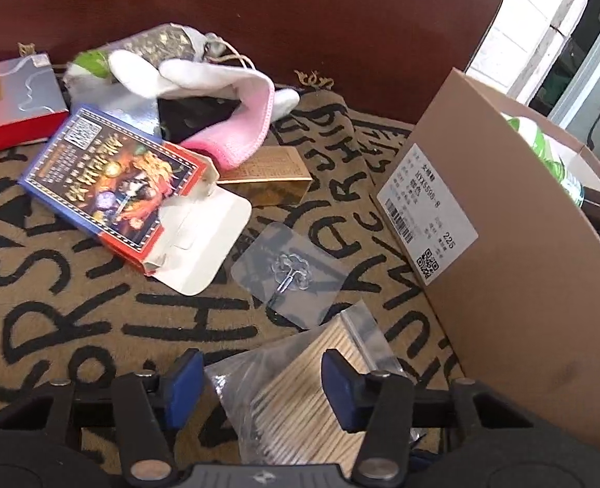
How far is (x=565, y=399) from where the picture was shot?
6.11 inches

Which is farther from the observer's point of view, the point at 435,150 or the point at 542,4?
the point at 542,4

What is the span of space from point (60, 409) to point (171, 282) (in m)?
0.11

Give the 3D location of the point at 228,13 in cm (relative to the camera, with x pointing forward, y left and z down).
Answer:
(28.4, 5.6, -19.8)

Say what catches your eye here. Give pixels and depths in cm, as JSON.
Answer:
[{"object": "gold box", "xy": [270, 172], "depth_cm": 22.6}, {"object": "open blue card box", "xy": [124, 187], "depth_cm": 17.5}, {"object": "pink-white sock", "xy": [255, 113], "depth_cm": 21.2}, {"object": "small bag", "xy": [297, 398], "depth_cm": 16.1}, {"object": "cardboard box", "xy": [530, 245], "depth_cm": 18.0}]

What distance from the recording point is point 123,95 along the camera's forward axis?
205 millimetres

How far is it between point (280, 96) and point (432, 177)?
135 mm

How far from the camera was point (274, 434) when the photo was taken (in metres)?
0.15

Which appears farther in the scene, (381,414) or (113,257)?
(113,257)

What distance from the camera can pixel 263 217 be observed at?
236 mm

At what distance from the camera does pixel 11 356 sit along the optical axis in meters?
0.13

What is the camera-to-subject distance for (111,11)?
0.24m

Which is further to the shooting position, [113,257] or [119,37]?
[119,37]

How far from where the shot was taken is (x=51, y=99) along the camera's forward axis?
20.0cm

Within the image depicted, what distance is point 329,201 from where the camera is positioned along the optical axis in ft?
0.88

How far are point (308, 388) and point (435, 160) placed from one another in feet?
0.53

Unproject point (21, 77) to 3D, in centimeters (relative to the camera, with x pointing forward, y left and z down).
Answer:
(20.6, 19.6, -12.5)

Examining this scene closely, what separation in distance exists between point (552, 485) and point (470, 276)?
18.1 cm
